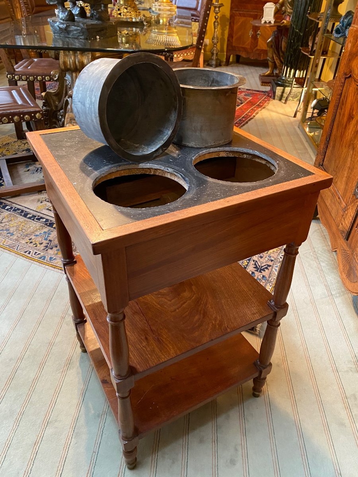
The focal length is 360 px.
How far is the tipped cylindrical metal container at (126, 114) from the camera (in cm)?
91.7
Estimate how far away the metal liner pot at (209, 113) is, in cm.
94.9
